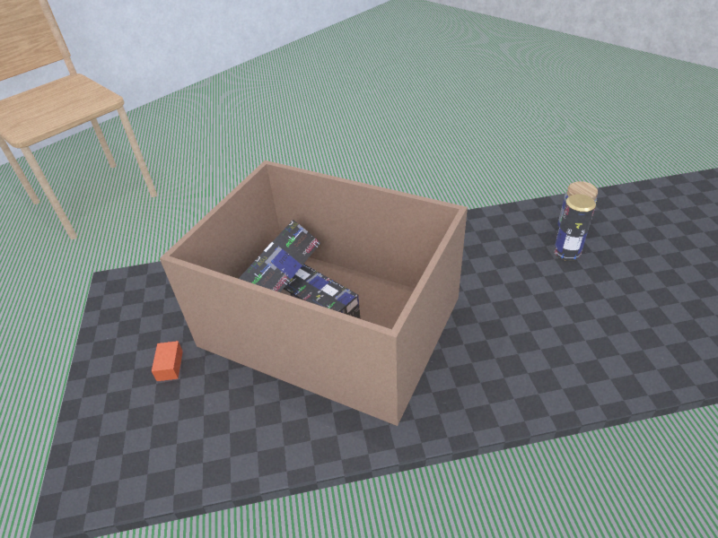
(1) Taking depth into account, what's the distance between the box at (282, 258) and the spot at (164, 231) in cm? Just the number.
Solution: 144
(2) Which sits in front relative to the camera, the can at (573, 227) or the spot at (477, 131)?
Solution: can at (573, 227)
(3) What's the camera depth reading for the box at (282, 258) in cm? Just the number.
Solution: 97
